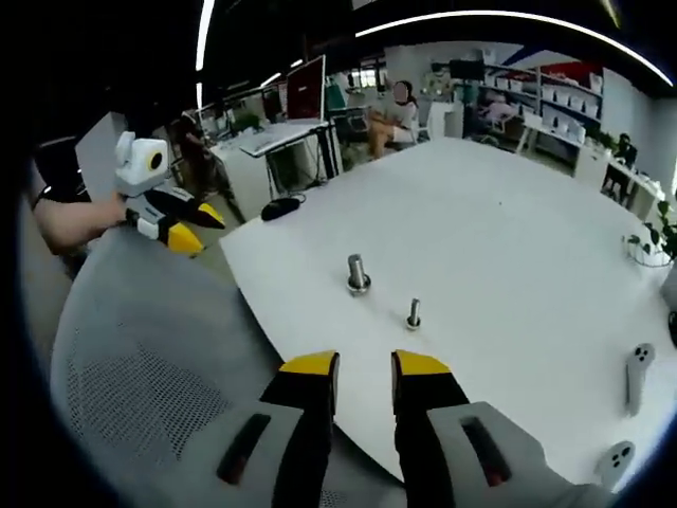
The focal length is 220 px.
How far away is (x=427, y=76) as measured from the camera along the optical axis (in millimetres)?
3558

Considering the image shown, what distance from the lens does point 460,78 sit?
2.90 metres

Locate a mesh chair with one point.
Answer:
(136, 360)

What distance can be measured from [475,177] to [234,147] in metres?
2.74

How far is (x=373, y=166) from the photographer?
775mm

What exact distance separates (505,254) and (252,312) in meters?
0.48

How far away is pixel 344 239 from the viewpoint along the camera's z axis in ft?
1.52

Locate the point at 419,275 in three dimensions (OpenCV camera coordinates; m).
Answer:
(0.110, 0.036, 0.360)

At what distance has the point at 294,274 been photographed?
403mm

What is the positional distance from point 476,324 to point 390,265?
17.8 cm

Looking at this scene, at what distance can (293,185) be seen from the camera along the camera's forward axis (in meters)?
3.04

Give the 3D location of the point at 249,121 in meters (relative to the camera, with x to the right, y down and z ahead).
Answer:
(-2.119, -2.704, 3.602)

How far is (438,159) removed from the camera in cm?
78.4

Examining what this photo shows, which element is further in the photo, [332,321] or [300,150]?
[300,150]

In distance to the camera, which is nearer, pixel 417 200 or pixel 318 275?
pixel 318 275

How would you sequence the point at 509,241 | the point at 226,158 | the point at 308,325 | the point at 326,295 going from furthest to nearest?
the point at 226,158
the point at 509,241
the point at 326,295
the point at 308,325

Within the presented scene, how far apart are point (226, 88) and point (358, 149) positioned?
3.27 meters

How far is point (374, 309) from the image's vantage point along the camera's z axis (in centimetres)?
32.3
